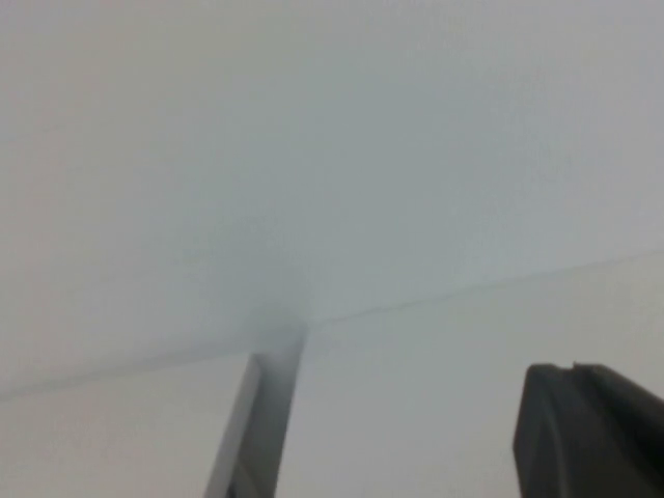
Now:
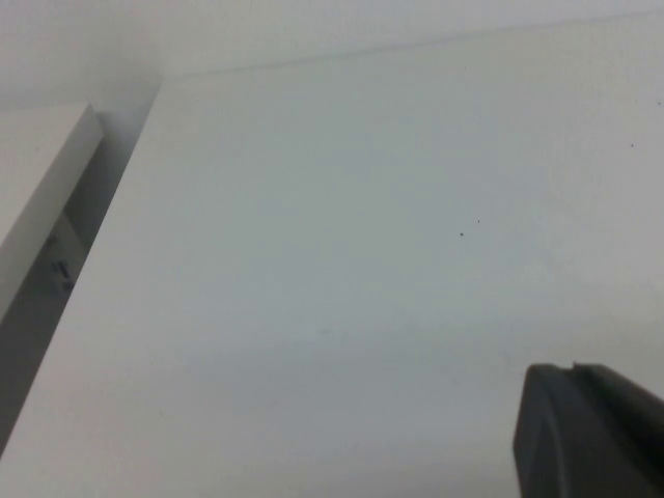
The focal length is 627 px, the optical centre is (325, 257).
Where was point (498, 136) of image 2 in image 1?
hidden
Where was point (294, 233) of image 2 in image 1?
out of view
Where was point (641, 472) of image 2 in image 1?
on the gripper
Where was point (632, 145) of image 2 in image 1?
out of view
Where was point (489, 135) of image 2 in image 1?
hidden
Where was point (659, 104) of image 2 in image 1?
out of view
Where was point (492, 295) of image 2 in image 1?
out of view
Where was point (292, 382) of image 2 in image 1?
out of view
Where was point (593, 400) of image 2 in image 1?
on the gripper
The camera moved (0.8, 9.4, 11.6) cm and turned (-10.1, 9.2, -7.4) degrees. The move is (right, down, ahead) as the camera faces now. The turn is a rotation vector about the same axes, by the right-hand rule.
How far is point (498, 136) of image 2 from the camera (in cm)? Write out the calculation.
In image 1: hidden, so can't triangulate
Estimated depth ≈ 37.8 cm
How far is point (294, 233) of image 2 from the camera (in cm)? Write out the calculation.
In image 1: out of view, so can't triangulate
Estimated depth ≈ 33.0 cm
